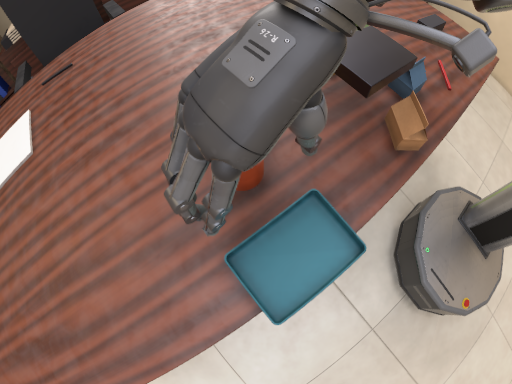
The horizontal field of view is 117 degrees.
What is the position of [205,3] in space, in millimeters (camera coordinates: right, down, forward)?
(-174, -648, 684)

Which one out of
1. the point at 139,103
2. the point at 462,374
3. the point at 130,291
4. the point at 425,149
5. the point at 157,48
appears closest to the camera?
the point at 130,291

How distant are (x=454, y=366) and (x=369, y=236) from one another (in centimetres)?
92.4

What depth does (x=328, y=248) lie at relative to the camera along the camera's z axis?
1.216 feet

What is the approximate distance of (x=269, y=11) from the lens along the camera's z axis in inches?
5.14

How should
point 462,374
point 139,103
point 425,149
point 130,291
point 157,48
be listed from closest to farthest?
point 130,291 < point 425,149 < point 139,103 < point 157,48 < point 462,374

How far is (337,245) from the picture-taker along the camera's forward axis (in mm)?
372

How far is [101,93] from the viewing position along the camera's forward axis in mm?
539

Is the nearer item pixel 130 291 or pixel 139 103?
pixel 130 291

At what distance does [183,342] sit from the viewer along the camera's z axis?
12.90 inches

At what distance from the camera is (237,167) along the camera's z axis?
0.150m

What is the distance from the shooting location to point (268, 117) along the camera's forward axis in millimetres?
136

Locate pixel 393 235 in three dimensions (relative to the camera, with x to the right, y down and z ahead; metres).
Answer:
(0.679, 0.215, 1.103)

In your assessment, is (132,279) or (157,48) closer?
(132,279)

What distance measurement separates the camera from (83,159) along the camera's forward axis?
46.3 cm

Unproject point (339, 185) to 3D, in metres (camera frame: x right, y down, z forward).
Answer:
(0.142, -0.011, 0.412)

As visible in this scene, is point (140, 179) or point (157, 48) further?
point (157, 48)

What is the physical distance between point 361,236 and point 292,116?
1.113 metres

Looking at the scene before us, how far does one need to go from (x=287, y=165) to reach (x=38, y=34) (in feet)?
4.966

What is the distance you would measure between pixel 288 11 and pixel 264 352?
1149 millimetres

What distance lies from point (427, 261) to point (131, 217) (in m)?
1.002

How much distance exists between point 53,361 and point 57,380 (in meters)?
0.042

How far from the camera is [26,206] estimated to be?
429 millimetres
